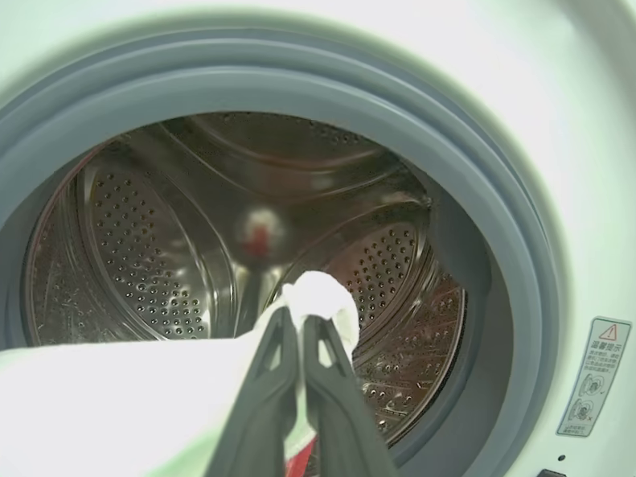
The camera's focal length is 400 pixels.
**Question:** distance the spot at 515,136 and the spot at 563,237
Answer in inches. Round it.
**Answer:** About 2 inches, straight-line.

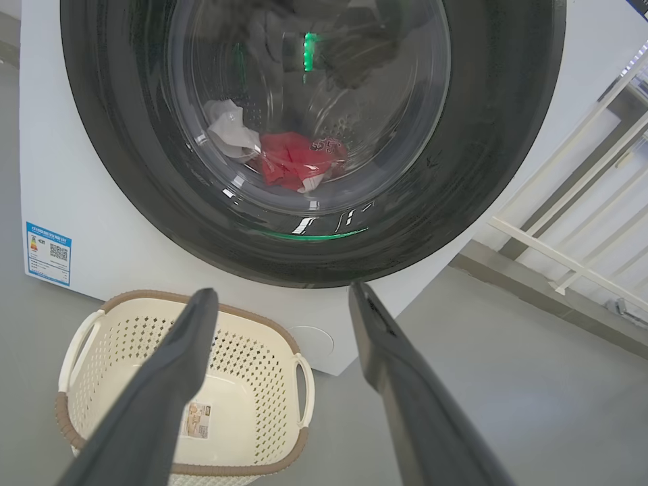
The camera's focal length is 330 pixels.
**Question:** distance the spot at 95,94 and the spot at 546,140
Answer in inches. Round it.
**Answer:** About 19 inches, straight-line.

